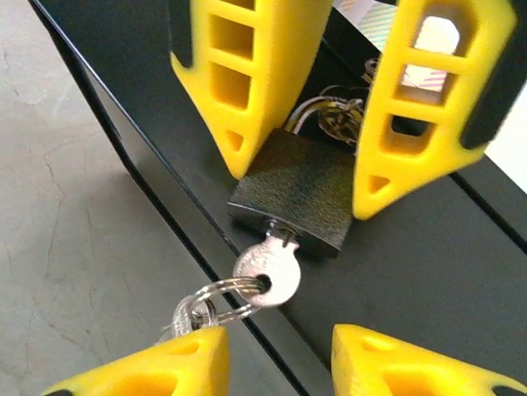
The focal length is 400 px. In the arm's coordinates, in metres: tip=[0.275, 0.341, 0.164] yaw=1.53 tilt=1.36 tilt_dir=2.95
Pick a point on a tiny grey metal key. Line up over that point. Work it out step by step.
Tiny grey metal key: at (277, 268)
Going straight down, the gripper lands: below the picture
Gap right in the picture ≈ -0.005 m
Gap up in the picture ≈ 0.018 m
Picture right, in the arm's axes = (cos(yaw), sin(yaw)) = (cos(1.53), sin(1.53)) = (0.041, 0.999)
Picture up, in the arm's axes = (-sin(yaw), cos(yaw)) = (-0.999, 0.041)
Move = gap right × picture right + gap up × picture up = -0.005 × (0.041, 0.999) + 0.018 × (-0.999, 0.041) = (-0.018, -0.004) m
Target = tip + move = (0.275, 0.341) + (-0.018, -0.004) = (0.257, 0.337) m
Distance to move = √((-0.018)² + (-0.004)²) = 0.018 m
Already lined up (within 0.02 m)? 0.018 < 0.02, so yes
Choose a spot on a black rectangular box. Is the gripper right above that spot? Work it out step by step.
Black rectangular box: at (443, 255)
Going straight down, the gripper lands: below the picture
Gap right in the picture ≈ 0.042 m
Gap up in the picture ≈ 0.032 m
Picture right, in the arm's axes = (cos(yaw), sin(yaw)) = (cos(1.53), sin(1.53)) = (0.041, 0.999)
Picture up, in the arm's axes = (-sin(yaw), cos(yaw)) = (-0.999, 0.041)
Move = gap right × picture right + gap up × picture up = 0.042 × (0.041, 0.999) + 0.032 × (-0.999, 0.041) = (-0.030, 0.043) m
Target = tip + move = (0.275, 0.341) + (-0.030, 0.043) = (0.245, 0.384) m
Distance to move = √((-0.030)² + 0.043²) = 0.052 m
Lined up (within 0.02 m)? 0.052 ≥ 0.02, so no
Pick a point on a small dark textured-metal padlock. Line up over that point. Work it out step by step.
Small dark textured-metal padlock: at (294, 192)
Going straight down, the gripper lands: below the picture
Gap right in the picture ≈ -0.007 m
Gap up in the picture ≈ 0.034 m
Picture right, in the arm's axes = (cos(yaw), sin(yaw)) = (cos(1.53), sin(1.53)) = (0.041, 0.999)
Picture up, in the arm's axes = (-sin(yaw), cos(yaw)) = (-0.999, 0.041)
Move = gap right × picture right + gap up × picture up = -0.007 × (0.041, 0.999) + 0.034 × (-0.999, 0.041) = (-0.034, -0.006) m
Target = tip + move = (0.275, 0.341) + (-0.034, -0.006) = (0.241, 0.335) m
Distance to move = √((-0.034)² + (-0.006)²) = 0.035 m
Already lined up (within 0.02 m)? 0.035 ≥ 0.02, so no
